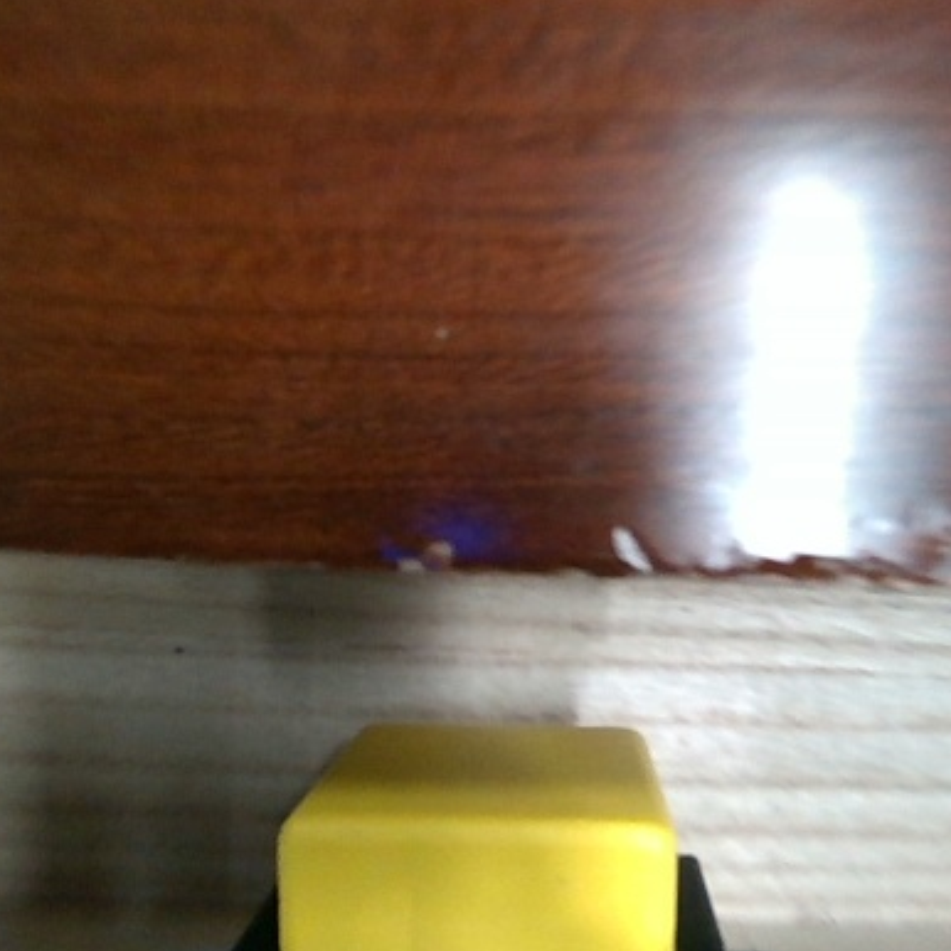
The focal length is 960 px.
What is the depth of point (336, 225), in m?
0.103
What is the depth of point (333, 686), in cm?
19.4
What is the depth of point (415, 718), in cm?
19.5
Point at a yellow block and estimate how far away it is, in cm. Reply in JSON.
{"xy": [479, 875], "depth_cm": 12.0}
